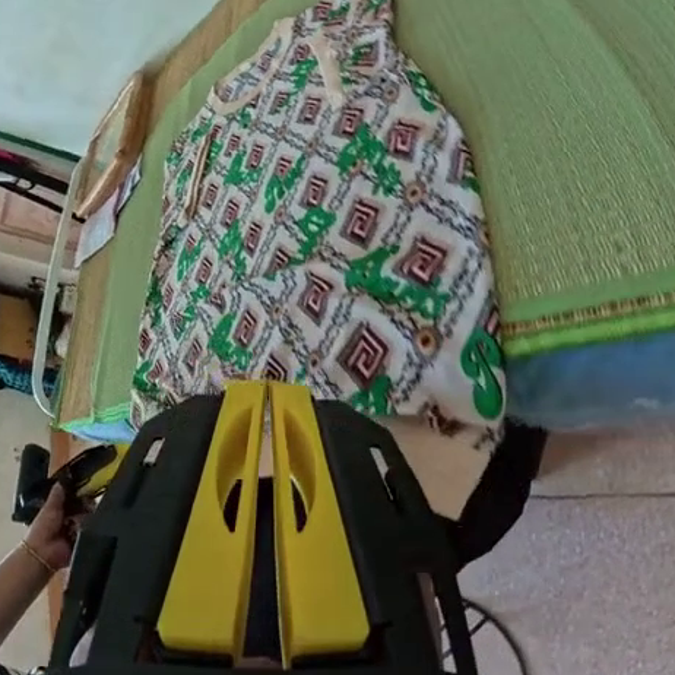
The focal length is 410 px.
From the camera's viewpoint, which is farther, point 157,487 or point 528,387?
point 528,387

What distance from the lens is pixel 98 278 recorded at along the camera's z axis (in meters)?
0.871

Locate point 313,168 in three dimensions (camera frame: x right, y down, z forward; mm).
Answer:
(-20, -173, 406)

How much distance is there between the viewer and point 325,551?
68mm

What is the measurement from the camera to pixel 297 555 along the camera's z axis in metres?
0.067

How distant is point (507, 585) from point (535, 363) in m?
0.657

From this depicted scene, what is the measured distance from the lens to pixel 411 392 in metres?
0.274

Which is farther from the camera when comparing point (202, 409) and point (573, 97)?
point (573, 97)

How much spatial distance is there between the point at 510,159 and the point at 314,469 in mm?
268

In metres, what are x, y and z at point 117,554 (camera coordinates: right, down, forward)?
(-0.038, 0.038, 0.059)

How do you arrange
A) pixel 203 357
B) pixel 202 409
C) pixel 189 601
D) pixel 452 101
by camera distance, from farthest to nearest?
pixel 203 357 > pixel 452 101 > pixel 202 409 > pixel 189 601

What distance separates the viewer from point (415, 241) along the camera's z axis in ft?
0.983

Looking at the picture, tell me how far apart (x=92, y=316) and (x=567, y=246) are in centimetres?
93.5

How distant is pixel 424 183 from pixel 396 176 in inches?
1.20

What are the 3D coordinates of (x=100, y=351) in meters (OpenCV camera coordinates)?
(-0.487, 0.018, 0.751)

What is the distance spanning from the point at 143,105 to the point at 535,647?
147.3 cm

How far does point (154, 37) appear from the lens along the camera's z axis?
83.6 centimetres

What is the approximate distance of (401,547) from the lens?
7.1 centimetres

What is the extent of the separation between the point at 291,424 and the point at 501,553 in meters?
0.781

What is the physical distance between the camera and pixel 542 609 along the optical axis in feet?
1.993

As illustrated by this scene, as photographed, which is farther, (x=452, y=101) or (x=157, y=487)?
(x=452, y=101)

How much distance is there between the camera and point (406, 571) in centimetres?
6.6

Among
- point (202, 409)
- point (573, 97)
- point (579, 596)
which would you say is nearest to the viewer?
point (202, 409)
